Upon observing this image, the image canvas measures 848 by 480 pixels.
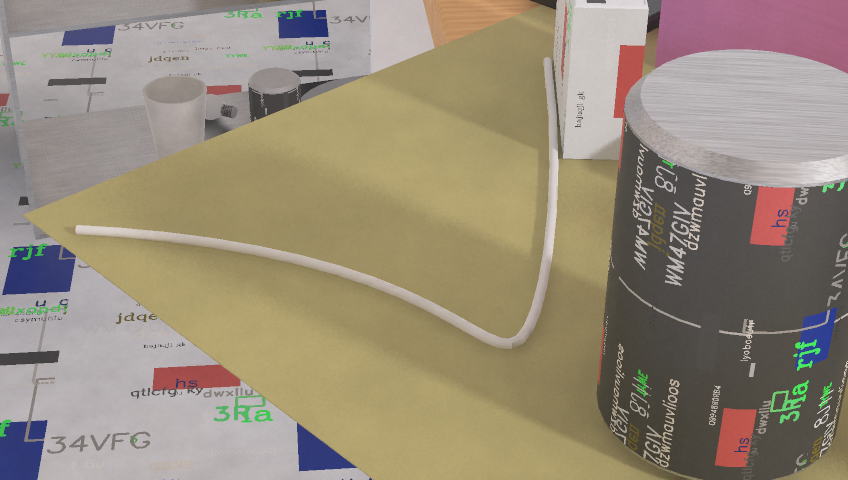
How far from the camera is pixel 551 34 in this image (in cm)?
69.3

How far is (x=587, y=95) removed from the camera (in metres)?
0.578

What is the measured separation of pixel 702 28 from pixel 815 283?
0.268m

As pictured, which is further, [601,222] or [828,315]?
[601,222]

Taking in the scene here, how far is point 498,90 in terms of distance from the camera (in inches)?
25.38

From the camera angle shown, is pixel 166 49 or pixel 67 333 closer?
pixel 67 333

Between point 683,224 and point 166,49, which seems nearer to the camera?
point 683,224

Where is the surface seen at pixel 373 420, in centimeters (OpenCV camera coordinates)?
(-1.6, 5.6, 45.7)

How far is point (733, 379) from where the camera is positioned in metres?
0.407

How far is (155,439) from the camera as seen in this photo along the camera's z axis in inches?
58.06

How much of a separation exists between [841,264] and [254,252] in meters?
0.222

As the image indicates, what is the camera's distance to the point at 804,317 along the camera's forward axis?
39.7 centimetres

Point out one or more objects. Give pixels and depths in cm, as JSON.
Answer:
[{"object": "can", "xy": [729, 267], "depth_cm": 38.8}]

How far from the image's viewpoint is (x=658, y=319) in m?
0.409

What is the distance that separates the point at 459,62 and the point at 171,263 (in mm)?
197

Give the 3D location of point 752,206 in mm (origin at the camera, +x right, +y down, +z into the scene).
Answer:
(84, -9, 377)

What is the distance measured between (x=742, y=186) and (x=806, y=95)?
0.047 m

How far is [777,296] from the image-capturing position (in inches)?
15.41
